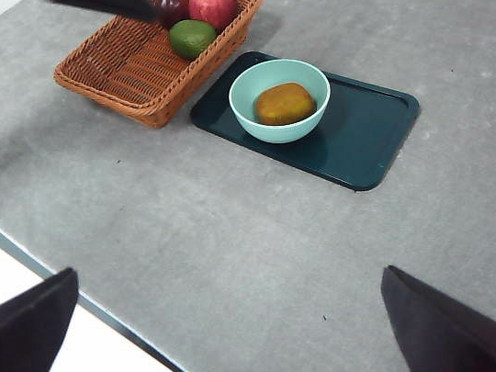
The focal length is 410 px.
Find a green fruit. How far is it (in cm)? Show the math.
Position in the image: (190, 35)
Edge pixels: (174, 51), (204, 22)
Size in pixels = sqrt((204 - 174)**2 + (51 - 22)**2) = 42 px
Actual size ~ 5.9 cm
Depth = focal length * actual size / size in pixels = 410 * 5.9 / 42 = 57.6 cm
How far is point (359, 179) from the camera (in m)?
0.471
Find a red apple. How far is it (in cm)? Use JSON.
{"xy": [213, 5], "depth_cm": 60.2}
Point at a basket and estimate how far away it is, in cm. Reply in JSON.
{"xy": [125, 67], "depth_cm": 64.5}
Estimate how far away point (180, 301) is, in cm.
41.9
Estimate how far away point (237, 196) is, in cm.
48.6
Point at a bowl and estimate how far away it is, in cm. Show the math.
Position in the image: (265, 75)
Edge pixels: (236, 118), (327, 81)
Size in pixels = sqrt((327 - 236)**2 + (118 - 81)**2) = 98 px
Actual size ~ 11.8 cm
Depth = focal length * actual size / size in pixels = 410 * 11.8 / 98 = 49.4 cm
